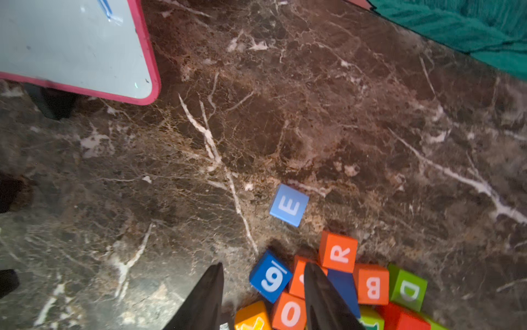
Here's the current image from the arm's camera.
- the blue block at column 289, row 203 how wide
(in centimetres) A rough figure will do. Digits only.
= 3
